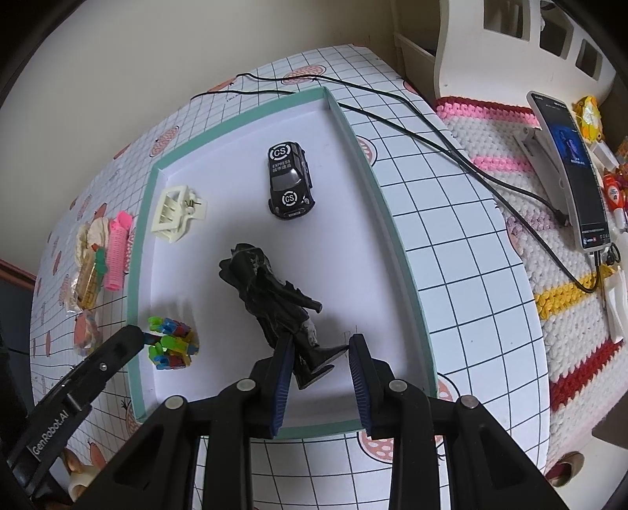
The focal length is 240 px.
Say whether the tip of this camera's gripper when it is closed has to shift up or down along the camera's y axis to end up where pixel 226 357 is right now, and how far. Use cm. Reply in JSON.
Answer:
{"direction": "down", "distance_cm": 2.4}

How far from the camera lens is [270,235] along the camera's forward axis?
18.6 centimetres

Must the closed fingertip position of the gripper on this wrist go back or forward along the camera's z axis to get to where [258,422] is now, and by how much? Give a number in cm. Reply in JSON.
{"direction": "back", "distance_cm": 6.4}

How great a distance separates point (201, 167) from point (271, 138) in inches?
3.56

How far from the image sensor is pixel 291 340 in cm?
11.8

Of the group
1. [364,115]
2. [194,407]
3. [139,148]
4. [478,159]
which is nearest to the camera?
[194,407]

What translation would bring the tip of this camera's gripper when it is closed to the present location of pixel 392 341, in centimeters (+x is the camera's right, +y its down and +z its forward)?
(4.6, 0.4, 1.4)

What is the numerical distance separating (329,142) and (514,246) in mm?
186

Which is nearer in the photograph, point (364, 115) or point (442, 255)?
point (442, 255)

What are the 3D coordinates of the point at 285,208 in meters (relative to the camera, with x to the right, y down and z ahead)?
(-0.024, -0.050, 0.171)

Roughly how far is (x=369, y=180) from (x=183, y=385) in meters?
0.219

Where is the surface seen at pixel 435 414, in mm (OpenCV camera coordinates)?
(39, 46, 64)

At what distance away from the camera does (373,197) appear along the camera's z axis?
0.524 feet

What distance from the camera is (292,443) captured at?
0.453 feet

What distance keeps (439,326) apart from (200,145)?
30.2 centimetres

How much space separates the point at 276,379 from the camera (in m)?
0.082

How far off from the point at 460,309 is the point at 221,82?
0.550 meters

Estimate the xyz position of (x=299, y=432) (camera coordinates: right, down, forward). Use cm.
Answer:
(-1.1, 8.9, 11.8)

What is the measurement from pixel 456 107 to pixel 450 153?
0.295ft

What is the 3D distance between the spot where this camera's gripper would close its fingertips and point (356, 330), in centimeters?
3.2

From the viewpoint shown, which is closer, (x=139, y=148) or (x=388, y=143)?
(x=388, y=143)

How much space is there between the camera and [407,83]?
0.716ft

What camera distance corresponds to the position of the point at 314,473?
0.418ft

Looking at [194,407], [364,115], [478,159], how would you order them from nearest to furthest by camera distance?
[194,407] → [478,159] → [364,115]

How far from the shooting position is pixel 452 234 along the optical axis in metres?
0.155

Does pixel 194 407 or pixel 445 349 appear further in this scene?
pixel 445 349

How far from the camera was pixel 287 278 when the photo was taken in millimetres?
172
